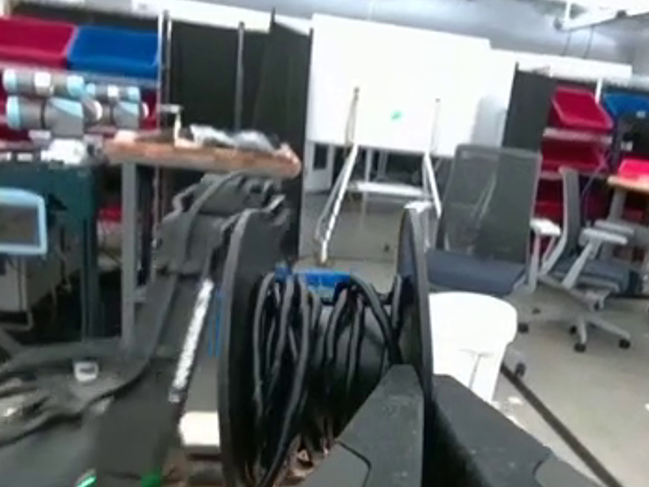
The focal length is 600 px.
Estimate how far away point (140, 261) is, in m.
2.468
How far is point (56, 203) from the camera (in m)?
2.215
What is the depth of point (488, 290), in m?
2.712
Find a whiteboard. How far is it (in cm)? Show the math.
Pixel: (415, 69)
Opposite edges: (389, 148), (402, 26)
Apparent size = √((402 - 389)² + (148 - 26)²) = 123 px
Physical size ≈ 93.5 cm
Distance = focal length × physical size / apparent size = 600 × 93.5 / 123 = 456.1 cm
